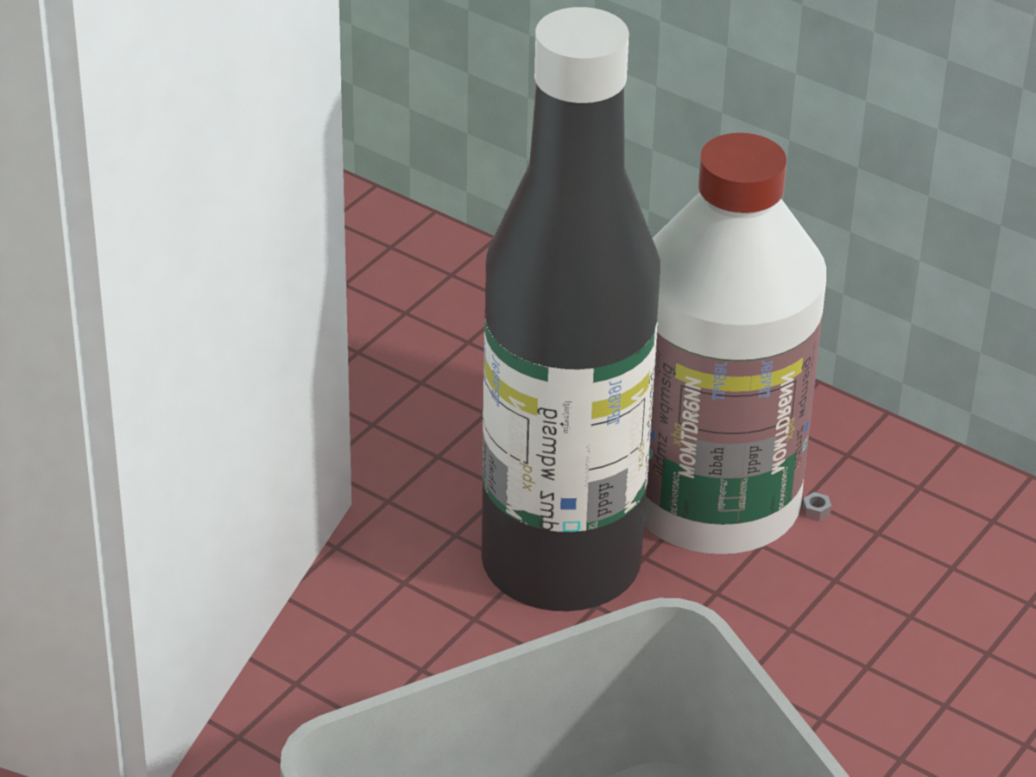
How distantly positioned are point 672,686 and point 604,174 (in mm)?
173

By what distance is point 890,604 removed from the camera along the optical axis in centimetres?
104.6

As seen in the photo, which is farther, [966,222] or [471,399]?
[966,222]

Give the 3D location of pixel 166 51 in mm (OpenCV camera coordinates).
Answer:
(-102, -97, 821)

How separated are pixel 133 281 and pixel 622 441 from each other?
222mm

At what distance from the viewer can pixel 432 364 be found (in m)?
1.147

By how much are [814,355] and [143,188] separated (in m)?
0.297

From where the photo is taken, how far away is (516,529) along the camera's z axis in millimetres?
1021

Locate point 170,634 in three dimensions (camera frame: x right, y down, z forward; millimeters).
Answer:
(-115, 82, 941)

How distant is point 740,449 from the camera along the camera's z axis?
1.032 m

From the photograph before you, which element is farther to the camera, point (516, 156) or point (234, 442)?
point (516, 156)

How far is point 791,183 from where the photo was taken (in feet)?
4.600

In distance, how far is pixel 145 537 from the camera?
899 mm

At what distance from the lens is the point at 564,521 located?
101.1 centimetres

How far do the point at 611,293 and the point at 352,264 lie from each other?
266 millimetres

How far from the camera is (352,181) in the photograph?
1.241 m

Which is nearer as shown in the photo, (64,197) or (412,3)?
(64,197)

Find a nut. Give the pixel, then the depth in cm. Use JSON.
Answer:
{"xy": [818, 502], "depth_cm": 108.5}
